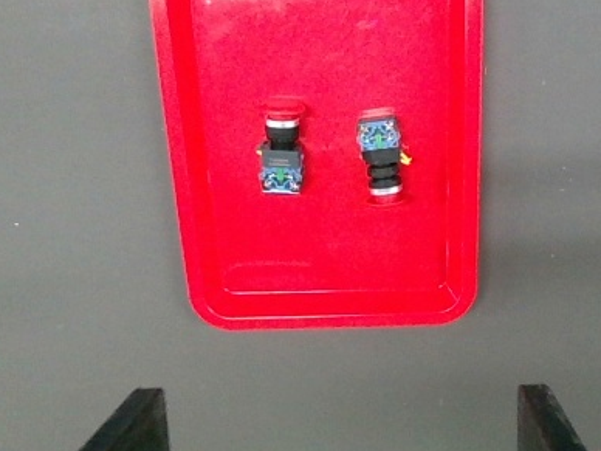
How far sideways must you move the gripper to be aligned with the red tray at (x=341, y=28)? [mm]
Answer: 25 left
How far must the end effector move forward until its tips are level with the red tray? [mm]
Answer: 358
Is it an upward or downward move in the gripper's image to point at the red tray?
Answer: up
